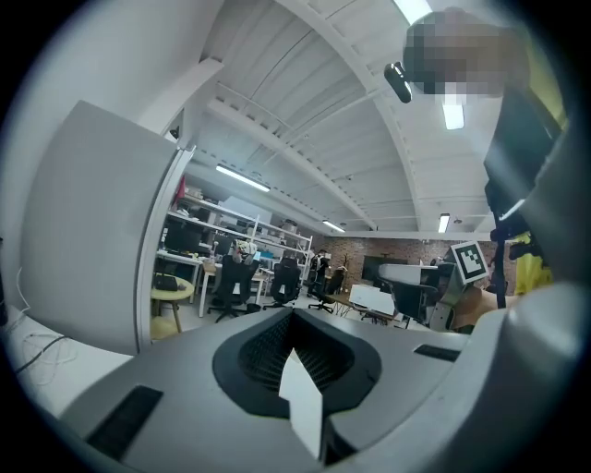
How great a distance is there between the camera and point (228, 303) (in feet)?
5.748

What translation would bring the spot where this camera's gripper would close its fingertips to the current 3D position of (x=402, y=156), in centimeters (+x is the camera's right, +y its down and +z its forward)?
(135.4, -108.2, 129.0)

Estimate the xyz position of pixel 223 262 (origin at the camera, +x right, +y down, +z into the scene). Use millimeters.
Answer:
(-973, 357, 1739)

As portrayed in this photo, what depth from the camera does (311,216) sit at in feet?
15.463

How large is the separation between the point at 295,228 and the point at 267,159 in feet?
7.015

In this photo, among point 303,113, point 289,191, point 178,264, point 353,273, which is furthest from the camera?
point 353,273

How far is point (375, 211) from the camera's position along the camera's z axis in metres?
3.572

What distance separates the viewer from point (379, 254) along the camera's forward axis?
408.9cm

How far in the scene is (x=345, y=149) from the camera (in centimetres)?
185.6

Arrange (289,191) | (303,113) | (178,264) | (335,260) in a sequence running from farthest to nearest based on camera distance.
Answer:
(335,260)
(289,191)
(178,264)
(303,113)

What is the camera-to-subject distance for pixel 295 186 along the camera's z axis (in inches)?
134.16

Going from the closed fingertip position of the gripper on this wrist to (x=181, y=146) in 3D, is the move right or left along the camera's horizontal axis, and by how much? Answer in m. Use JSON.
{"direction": "left", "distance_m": 1.381}

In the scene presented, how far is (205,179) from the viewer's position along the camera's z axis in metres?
2.888

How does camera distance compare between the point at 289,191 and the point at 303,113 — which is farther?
the point at 289,191

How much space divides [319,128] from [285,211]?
9.498ft

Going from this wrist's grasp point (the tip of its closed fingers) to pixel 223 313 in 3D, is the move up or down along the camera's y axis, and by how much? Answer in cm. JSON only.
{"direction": "down", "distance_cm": 110.4}

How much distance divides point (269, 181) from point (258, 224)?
3.721 ft

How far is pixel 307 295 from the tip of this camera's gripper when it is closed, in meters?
4.590

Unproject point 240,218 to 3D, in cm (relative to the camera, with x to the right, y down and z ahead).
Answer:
(-136.3, -43.7, 326.4)

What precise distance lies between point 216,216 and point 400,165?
377.0 centimetres

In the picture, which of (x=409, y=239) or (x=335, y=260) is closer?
(x=409, y=239)

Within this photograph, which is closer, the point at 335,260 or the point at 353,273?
the point at 353,273

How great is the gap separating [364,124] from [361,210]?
8.523 feet

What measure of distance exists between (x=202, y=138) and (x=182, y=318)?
122.72 inches

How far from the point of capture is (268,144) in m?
1.873

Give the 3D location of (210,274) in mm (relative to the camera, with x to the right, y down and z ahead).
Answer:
(-1229, 550, 1771)

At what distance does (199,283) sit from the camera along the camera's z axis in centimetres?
240.4
